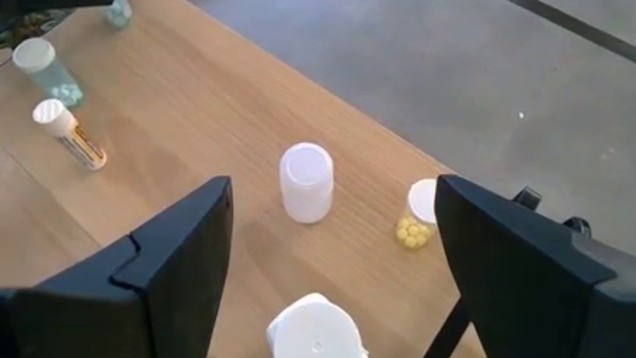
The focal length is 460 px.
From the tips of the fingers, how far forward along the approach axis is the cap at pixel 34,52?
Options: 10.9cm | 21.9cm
21.9cm

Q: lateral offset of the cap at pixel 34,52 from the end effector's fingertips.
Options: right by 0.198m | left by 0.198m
left by 0.198m

